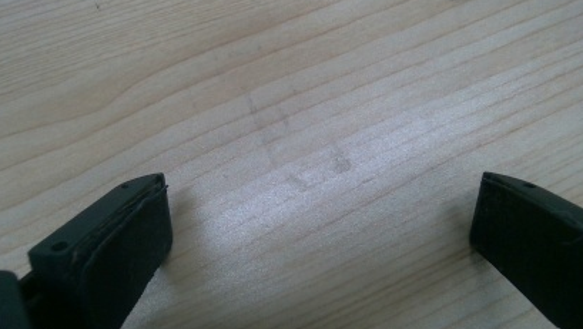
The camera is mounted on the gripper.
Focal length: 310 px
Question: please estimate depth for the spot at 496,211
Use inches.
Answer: Approximately 3.0 in.

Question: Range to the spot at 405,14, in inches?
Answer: Approximately 4.8 in.

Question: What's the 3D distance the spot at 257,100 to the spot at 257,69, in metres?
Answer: Approximately 0.013 m.

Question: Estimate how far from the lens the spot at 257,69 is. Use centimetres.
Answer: Approximately 11.6 cm.

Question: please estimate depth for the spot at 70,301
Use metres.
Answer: Approximately 0.054 m.

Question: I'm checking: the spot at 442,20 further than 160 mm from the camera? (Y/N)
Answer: N.

